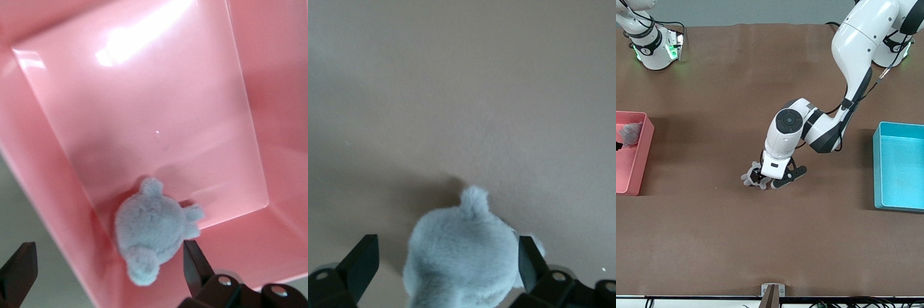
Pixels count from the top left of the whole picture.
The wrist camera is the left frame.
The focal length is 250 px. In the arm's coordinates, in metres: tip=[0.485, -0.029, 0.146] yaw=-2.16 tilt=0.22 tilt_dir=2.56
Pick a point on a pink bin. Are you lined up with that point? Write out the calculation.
Pink bin: pixel (176, 96)
Spot straight below the gripper: (115, 164)
Error right in the picture ≈ 0.068 m
Error up in the picture ≈ 0.079 m
Picture right, in the arm's axes = (cos(yaw), sin(yaw)) = (cos(-2.16), sin(-2.16)) = (-0.556, -0.831)
Picture up, in the arm's axes = (-sin(yaw), cos(yaw)) = (0.831, -0.556)
Move = error right · picture right + error up · picture up = 0.068 · (-0.556, -0.831) + 0.079 · (0.831, -0.556) = (0.028, -0.100) m
Target = tip + move = (0.485, -0.029) + (0.028, -0.100) = (0.513, -0.129) m
Length of the move = √(0.028² + (-0.100)²) = 0.104 m
Lined up (within 0.02 m)? 0.104 ≥ 0.02, so no
